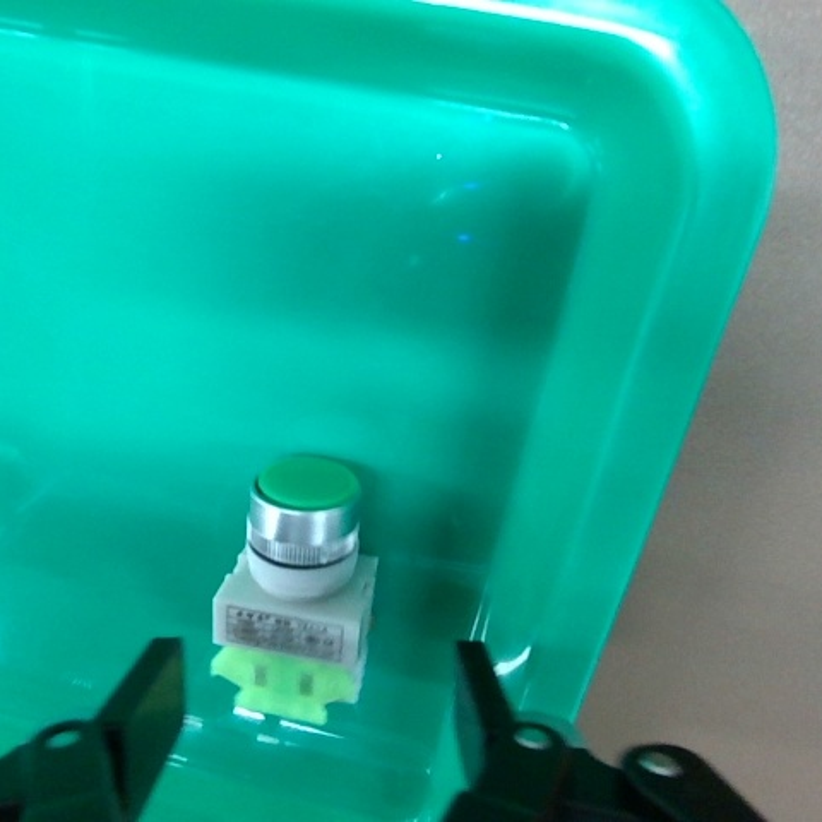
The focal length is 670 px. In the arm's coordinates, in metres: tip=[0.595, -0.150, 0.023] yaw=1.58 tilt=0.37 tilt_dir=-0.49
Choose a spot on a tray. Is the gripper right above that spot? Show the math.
Tray: pixel (629, 341)
Where the gripper would land: (318, 669)
Error right in the picture ≈ 0.064 m
Error up in the picture ≈ 0.083 m
Picture right, in the arm's axes = (cos(yaw), sin(yaw)) = (cos(1.58), sin(1.58)) = (-0.009, 1.000)
Picture up, in the arm's axes = (-sin(yaw), cos(yaw)) = (-1.000, -0.009)
Move = error right × picture right + error up × picture up = 0.064 × (-0.009, 1.000) + 0.083 × (-1.000, -0.009) = (-0.084, 0.063) m
Goal = tip + move = (0.595, -0.150) + (-0.084, 0.063) = (0.511, -0.087) m
Distance to move = √((-0.084)² + 0.063²) = 0.105 m
Lined up (within 0.02 m)? 0.105 ≥ 0.02, so no
